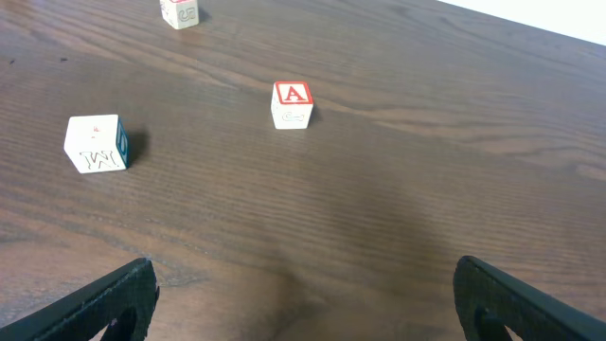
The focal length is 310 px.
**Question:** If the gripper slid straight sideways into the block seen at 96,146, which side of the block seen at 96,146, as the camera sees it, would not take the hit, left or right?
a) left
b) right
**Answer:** a

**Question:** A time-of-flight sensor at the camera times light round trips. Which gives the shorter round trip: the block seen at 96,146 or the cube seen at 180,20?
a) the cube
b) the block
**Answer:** b

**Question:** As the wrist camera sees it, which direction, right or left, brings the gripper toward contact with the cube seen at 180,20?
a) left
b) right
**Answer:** a

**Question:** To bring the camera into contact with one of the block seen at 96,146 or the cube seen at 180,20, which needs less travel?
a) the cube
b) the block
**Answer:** b

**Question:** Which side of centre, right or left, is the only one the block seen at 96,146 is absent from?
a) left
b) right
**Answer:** b

